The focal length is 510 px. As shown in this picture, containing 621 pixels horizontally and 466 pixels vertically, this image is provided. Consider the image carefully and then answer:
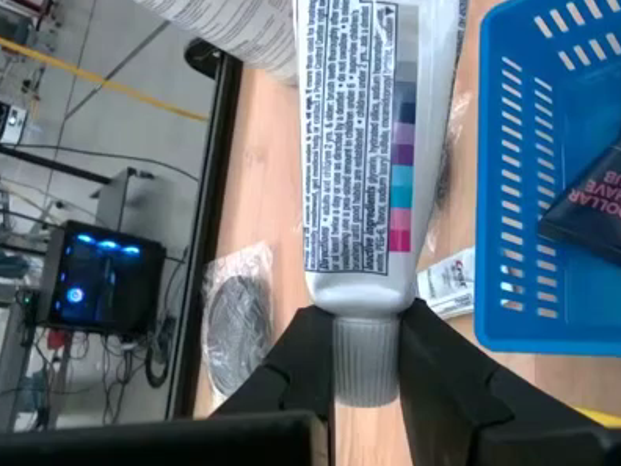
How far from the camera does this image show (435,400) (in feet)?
0.235

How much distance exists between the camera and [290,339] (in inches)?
3.37

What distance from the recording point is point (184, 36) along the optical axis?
3.101 m

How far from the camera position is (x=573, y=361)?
0.717 feet

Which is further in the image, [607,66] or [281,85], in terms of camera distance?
[281,85]

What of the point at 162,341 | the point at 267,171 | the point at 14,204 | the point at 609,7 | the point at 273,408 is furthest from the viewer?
the point at 14,204

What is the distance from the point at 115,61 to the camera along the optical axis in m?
4.089

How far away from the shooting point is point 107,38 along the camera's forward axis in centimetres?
441.6

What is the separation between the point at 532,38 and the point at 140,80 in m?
3.654

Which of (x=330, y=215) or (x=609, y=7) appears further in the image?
(x=609, y=7)

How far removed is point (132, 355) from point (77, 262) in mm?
549

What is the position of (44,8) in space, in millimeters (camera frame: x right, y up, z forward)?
(-2998, 2531, 5722)

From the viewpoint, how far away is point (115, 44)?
4201 mm

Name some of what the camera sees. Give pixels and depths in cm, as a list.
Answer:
- held tube (356, 116): 9.4 cm

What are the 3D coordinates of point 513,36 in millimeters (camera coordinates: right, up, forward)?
(92, 89, 227)

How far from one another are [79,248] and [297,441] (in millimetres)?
2503

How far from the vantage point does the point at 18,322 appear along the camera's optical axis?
90.68 inches

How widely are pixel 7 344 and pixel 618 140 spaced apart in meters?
2.627
